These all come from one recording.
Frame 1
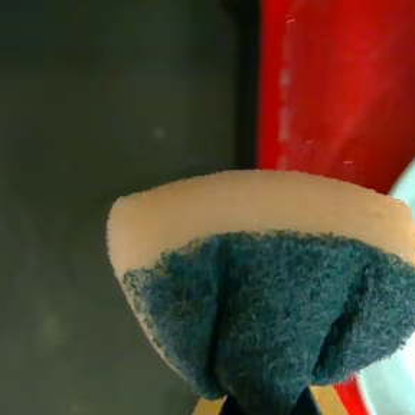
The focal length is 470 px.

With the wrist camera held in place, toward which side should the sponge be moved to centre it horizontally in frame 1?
left

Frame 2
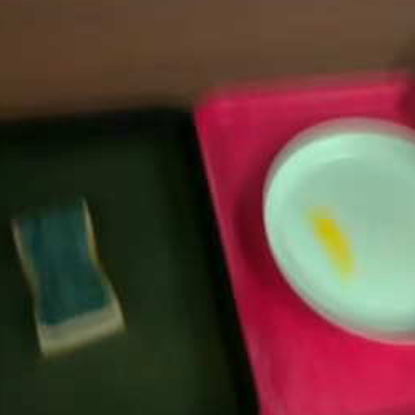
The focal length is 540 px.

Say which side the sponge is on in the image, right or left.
left

